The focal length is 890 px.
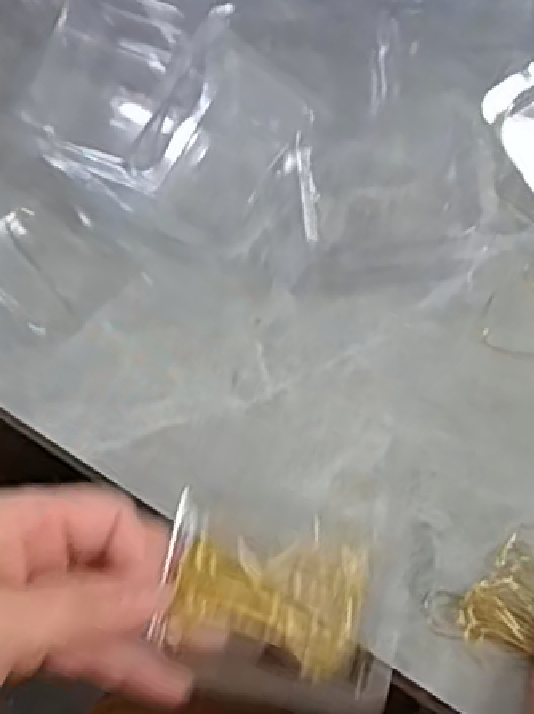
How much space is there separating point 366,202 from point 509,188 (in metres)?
0.068

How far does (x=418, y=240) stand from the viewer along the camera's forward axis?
16.21 inches

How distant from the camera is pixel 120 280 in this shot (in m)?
0.424

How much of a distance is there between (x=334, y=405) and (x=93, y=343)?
4.43 inches

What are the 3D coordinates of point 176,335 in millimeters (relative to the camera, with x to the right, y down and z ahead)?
(-39, -10, 409)

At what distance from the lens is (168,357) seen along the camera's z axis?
15.94 inches

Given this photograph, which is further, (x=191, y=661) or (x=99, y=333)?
(x=99, y=333)

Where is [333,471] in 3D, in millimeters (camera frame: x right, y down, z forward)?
(29, 48, 373)

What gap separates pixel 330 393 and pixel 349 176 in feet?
0.366

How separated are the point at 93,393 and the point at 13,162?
0.414ft

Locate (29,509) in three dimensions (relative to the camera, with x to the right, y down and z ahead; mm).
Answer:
(-77, 50, 309)

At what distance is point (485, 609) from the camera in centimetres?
34.1

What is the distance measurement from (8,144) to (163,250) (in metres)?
0.093

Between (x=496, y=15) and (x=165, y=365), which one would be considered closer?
(x=165, y=365)

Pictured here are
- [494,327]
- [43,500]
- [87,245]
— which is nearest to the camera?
[43,500]

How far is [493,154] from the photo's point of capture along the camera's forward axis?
41.8cm

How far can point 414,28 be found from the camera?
455 millimetres

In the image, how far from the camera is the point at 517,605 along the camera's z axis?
33.9 cm

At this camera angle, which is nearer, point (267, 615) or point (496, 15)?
point (267, 615)

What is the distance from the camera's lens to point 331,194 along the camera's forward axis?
42.6 cm

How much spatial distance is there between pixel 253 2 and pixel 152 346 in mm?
198

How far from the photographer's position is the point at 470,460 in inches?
14.50

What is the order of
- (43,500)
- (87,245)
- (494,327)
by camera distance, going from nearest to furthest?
(43,500) < (494,327) < (87,245)
